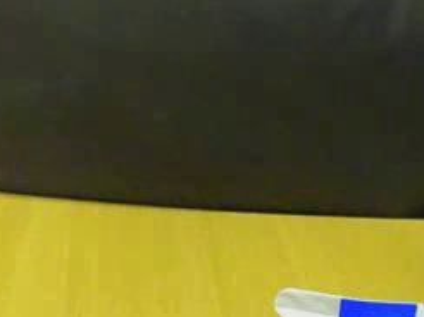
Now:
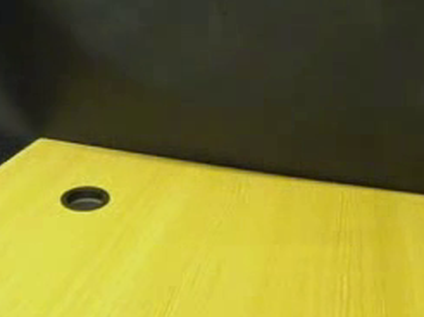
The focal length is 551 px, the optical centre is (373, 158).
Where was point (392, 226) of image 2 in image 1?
[0, 247]
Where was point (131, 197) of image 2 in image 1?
out of view
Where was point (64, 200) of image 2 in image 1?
out of view
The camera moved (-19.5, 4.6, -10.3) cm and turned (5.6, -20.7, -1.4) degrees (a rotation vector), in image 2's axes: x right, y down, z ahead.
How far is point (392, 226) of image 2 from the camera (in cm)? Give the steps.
Same point in image 1: (0, 247)
Lens distortion: too large to triangulate
Estimated depth: about 59.7 cm
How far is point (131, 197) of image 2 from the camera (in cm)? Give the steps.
Same point in image 1: out of view, so can't triangulate
Estimated depth: about 55.5 cm
